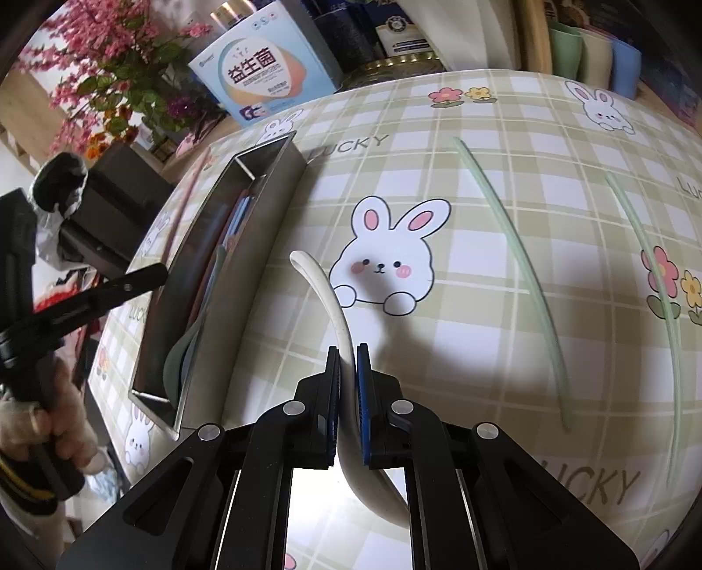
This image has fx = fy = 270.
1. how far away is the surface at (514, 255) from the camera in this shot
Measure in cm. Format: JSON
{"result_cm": 13.7}
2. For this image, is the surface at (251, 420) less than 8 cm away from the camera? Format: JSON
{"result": false}
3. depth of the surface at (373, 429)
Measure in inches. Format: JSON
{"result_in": 2.8}
